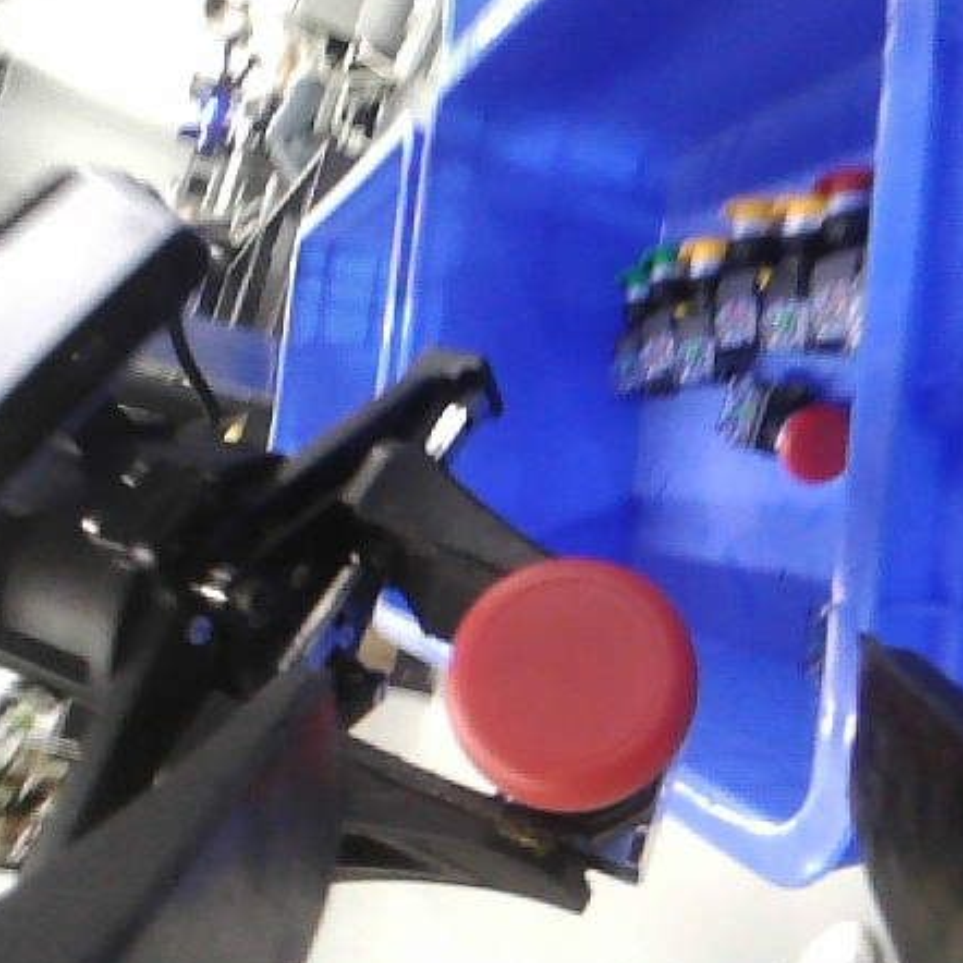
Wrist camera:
how far the red button at 571,676 from gripper fingers around 4 cm
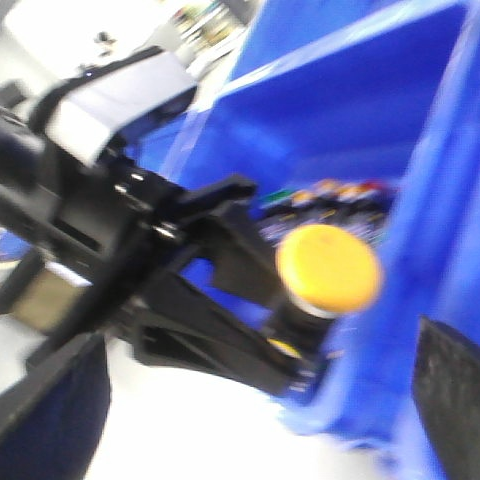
how far the yellow button at 330,269 from gripper fingers around 7 cm
